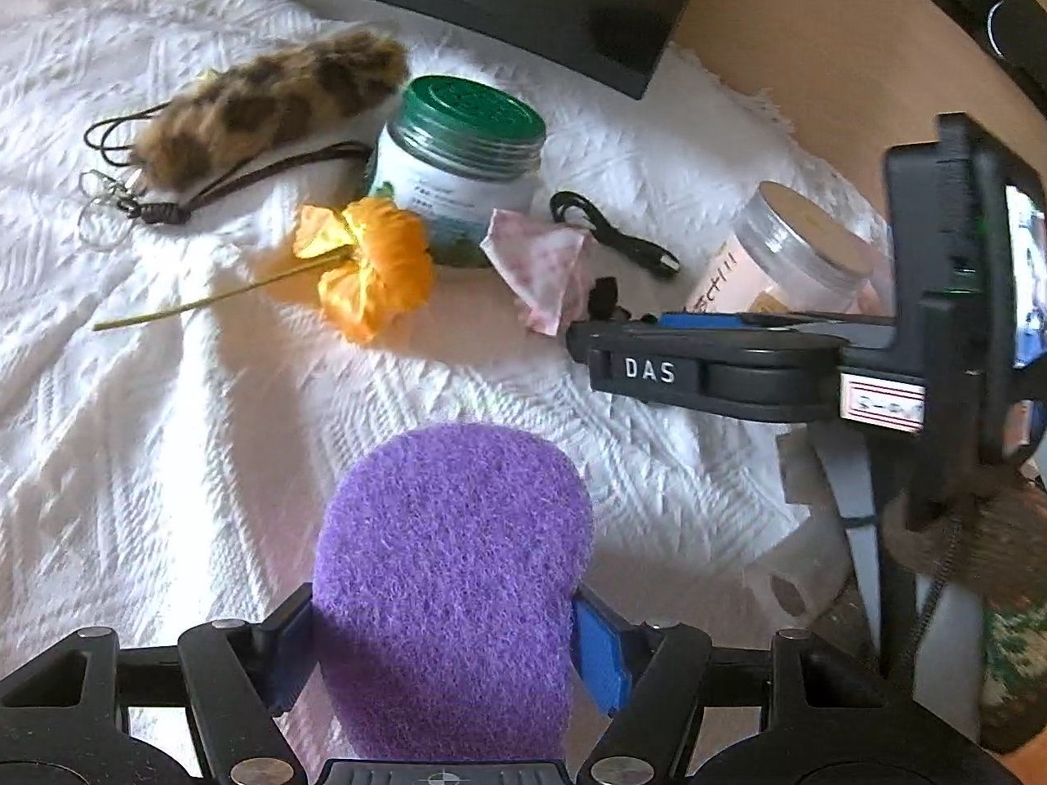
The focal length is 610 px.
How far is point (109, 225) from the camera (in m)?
0.22
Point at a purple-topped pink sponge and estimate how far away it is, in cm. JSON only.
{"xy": [455, 541], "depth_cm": 13.2}
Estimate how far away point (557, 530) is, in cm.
13.3
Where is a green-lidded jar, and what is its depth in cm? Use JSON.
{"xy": [460, 149], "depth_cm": 22.2}
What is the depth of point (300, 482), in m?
0.18
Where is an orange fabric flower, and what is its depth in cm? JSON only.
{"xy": [387, 278], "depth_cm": 22.0}
